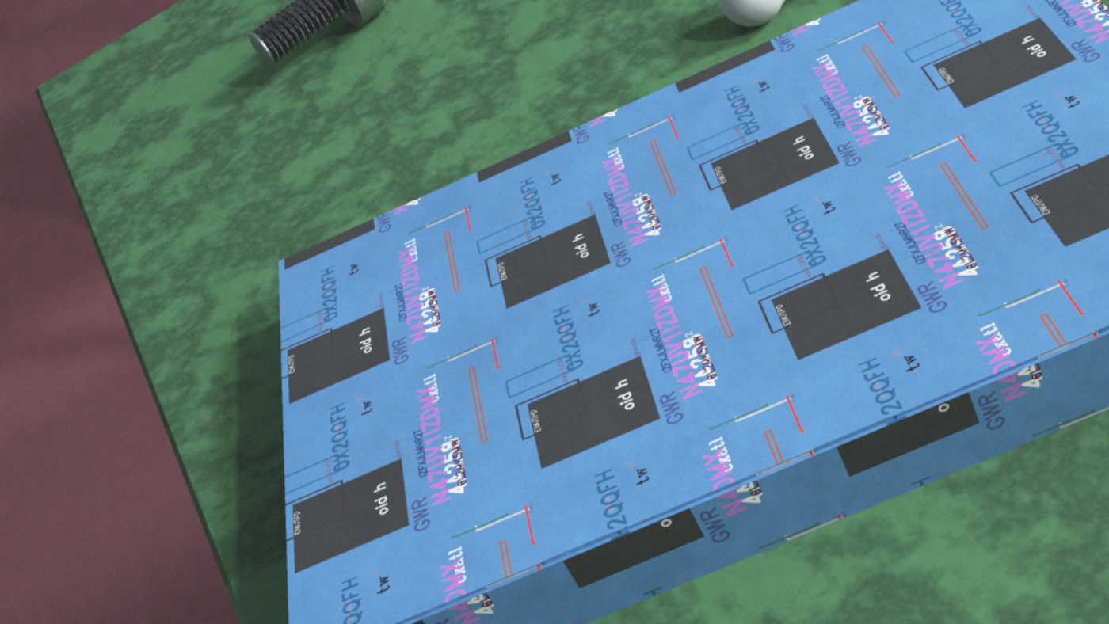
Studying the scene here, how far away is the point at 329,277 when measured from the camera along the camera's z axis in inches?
18.94

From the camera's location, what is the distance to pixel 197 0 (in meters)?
0.736

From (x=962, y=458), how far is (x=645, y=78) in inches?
8.44

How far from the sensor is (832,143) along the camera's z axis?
1.415 feet

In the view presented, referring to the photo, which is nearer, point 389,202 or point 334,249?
point 334,249

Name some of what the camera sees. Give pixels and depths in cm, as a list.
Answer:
- bolt (306, 24): 63.2 cm

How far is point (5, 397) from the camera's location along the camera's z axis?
1.813 metres

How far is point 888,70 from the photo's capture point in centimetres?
44.6

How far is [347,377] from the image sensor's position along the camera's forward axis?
441 mm

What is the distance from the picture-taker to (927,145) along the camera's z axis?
415 mm

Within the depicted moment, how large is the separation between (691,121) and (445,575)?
0.160 m

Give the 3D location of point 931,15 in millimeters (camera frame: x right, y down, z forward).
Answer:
(104, -82, 456)

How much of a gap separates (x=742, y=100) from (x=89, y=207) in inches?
11.14

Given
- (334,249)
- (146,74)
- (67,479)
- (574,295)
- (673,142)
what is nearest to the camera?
(574,295)

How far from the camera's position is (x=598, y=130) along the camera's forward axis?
48.1 cm

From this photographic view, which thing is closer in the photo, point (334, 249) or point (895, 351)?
point (895, 351)

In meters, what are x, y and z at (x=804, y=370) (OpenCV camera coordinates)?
(0.056, 0.013, 0.373)

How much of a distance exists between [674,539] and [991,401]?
0.074 metres
